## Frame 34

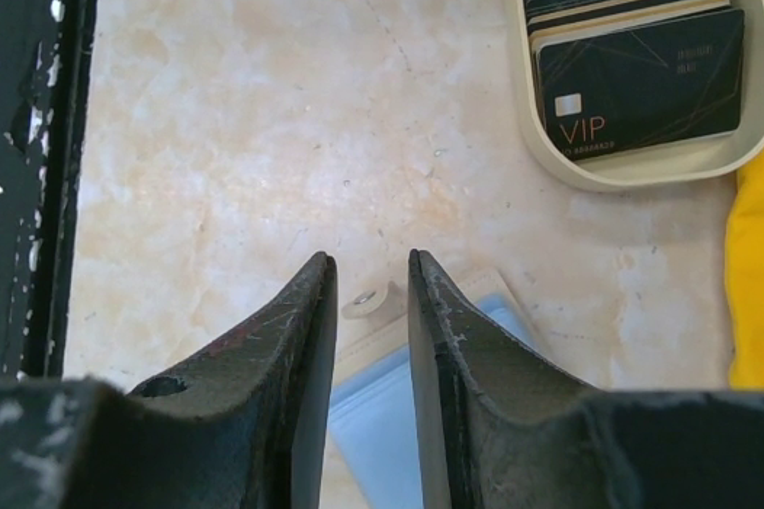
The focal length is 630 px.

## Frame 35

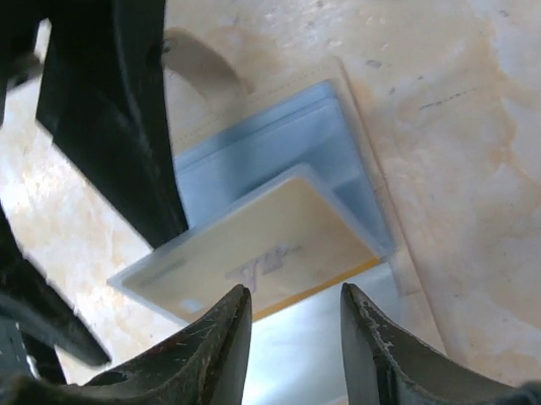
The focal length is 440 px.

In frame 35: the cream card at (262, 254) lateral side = Left.
